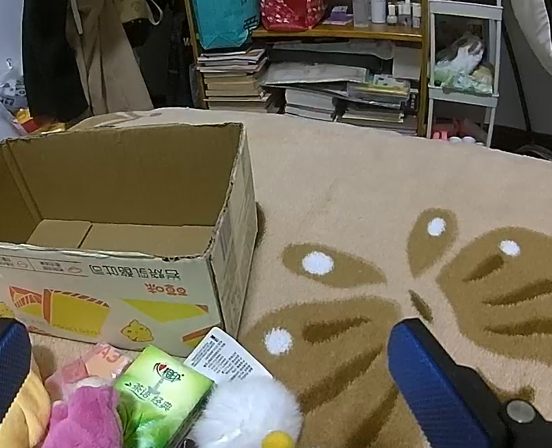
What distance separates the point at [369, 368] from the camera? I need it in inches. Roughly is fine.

about 11in

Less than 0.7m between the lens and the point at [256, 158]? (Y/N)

Y

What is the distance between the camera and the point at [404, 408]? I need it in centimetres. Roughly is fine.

about 25cm

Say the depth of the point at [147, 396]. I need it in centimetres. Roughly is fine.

about 24cm

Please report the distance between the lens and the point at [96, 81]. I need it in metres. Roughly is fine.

about 1.18m

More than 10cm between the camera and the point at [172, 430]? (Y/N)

Y

